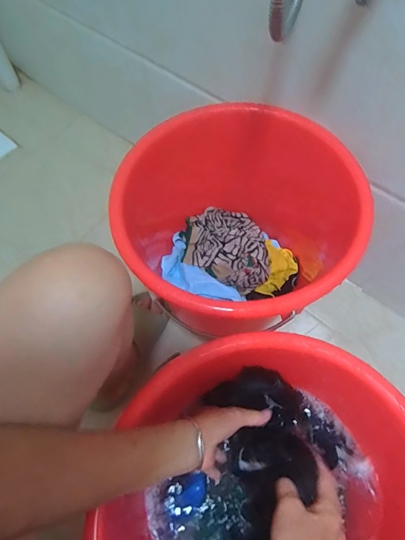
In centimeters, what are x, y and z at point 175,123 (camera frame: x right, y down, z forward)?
(-4.1, -22.7, 56.4)

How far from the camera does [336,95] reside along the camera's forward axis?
49.7 cm

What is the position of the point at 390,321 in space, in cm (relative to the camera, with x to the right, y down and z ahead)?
(40.1, 11.0, 77.7)

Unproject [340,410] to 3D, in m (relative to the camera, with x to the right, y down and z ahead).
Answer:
(0.199, 0.203, 0.528)

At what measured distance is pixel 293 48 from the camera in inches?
20.64

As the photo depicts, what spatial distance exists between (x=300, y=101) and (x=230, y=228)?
277 mm

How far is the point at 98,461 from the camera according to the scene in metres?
0.319

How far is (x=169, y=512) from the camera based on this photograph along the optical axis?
49.7cm

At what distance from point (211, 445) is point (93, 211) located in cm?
77.9

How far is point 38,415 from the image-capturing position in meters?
0.315

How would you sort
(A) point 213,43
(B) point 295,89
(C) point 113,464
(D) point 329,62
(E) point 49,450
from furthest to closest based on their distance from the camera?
(A) point 213,43
(B) point 295,89
(D) point 329,62
(C) point 113,464
(E) point 49,450

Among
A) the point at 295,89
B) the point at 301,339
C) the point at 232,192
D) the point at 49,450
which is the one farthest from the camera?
the point at 232,192

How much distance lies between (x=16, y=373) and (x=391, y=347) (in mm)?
750

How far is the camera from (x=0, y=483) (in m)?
0.264

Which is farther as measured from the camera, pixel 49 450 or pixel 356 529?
pixel 356 529

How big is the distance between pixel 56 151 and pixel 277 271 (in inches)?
28.78

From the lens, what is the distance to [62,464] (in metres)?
0.298

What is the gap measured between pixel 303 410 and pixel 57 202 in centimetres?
81.6

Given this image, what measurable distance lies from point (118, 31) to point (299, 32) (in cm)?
77.8

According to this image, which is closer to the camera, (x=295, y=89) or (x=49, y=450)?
(x=49, y=450)

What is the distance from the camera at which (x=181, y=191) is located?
2.392ft

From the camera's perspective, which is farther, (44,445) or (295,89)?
(295,89)

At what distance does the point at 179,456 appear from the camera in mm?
375
